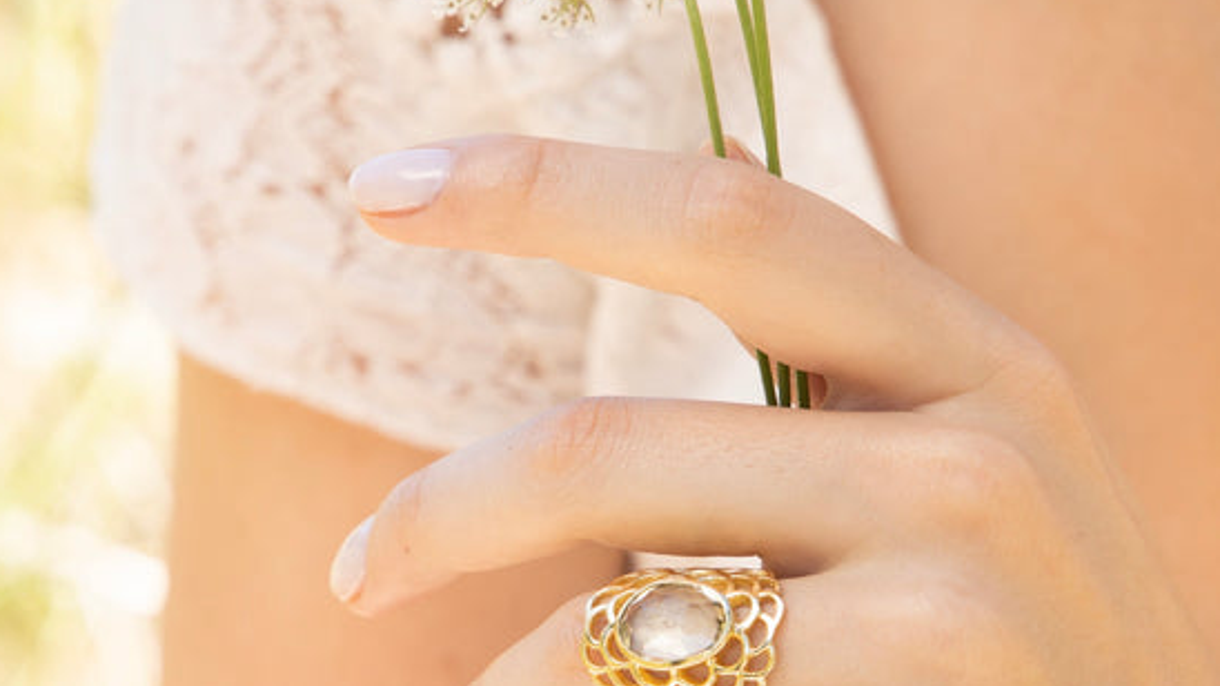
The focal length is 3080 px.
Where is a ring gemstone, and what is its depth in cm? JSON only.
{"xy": [675, 622], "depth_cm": 33.7}
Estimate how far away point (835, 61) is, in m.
0.490
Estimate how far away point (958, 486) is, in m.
0.337
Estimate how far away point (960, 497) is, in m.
0.337
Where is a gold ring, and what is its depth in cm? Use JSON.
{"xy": [684, 644], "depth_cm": 33.6}
